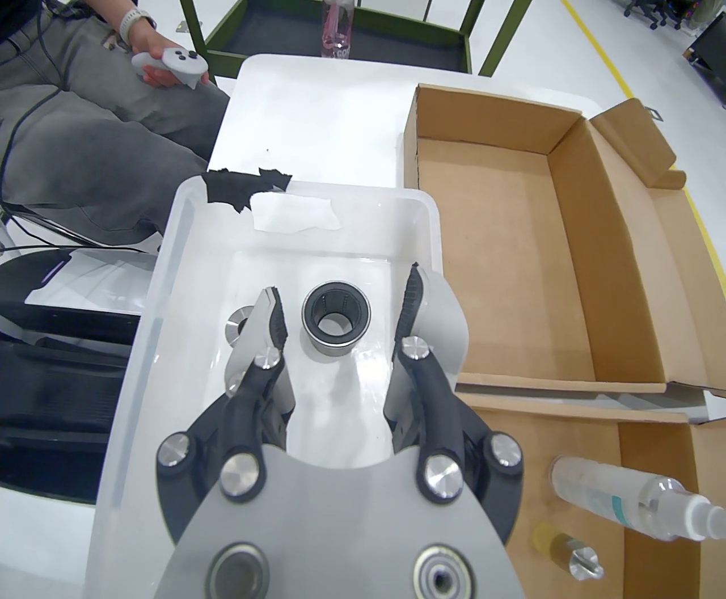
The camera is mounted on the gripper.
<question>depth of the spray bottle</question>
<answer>16.4 cm from the camera.</answer>
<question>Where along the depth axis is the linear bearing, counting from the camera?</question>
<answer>I'd estimate 19.5 cm.</answer>
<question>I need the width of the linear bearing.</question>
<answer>Roughly 5.0 cm.</answer>
